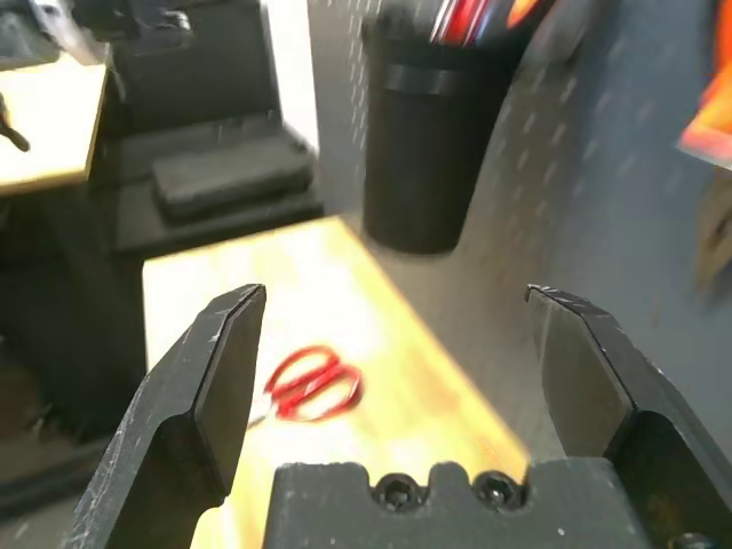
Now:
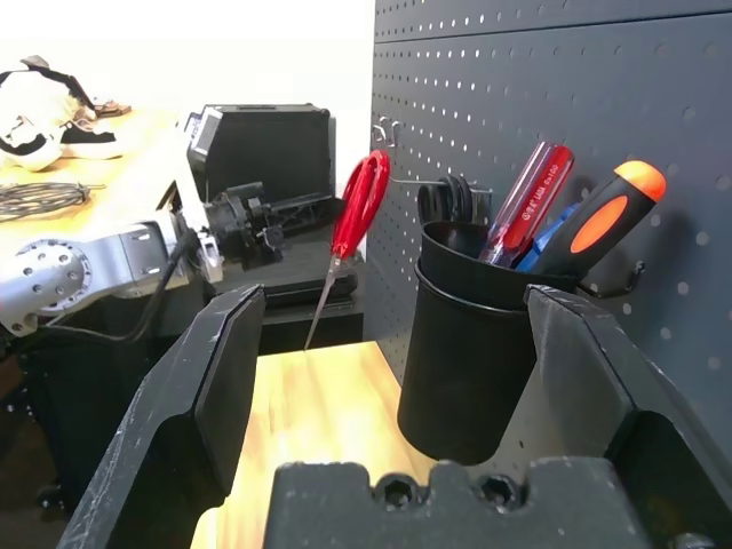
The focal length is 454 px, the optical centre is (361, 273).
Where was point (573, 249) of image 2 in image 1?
[513, 23]
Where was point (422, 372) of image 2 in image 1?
[381, 176]
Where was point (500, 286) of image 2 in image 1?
[445, 63]
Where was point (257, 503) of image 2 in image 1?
hidden
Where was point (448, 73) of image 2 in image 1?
out of view
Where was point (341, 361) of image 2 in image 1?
[306, 240]
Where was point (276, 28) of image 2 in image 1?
out of view
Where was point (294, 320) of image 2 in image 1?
[255, 217]
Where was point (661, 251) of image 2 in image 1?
[595, 23]
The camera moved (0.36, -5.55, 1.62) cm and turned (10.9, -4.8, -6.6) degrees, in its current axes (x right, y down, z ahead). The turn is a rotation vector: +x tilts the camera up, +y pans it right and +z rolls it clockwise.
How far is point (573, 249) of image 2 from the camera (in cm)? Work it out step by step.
Same point in image 1: (513, 23)
Lens distortion: small
Without the rotation = (513, 23) rotated by (-10.9, 4.8, 6.6) degrees = (565, 139)
Disparity in y = 139 - 249 = -110 px
Pixels from centre = 139 - 273 = -134 px
Depth = (focal length * move down - pixels from centre * move ahead) / disparity = (454 * (-5.55) - (-134) * 1.62) / (-110) = (-2519.7 - (-217.08)) / (-110) = -2302.62 / (-110) = 20.9 cm
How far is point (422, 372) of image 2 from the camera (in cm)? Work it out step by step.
Same point in image 1: (381, 176)
Lens distortion: small
Without the rotation = (381, 176) rotated by (-10.9, 4.8, 6.6) degrees = (424, 268)
Disparity in y = 268 - 372 = -104 px
Pixels from centre = 268 - 273 = -5 px
Depth = (focal length * move down - pixels from centre * move ahead) / disparity = (454 * (-5.55) - (-5) * 1.62) / (-104) = (-2519.7 - (-8.1)) / (-104) = -2511.6 / (-104) = 24.1 cm
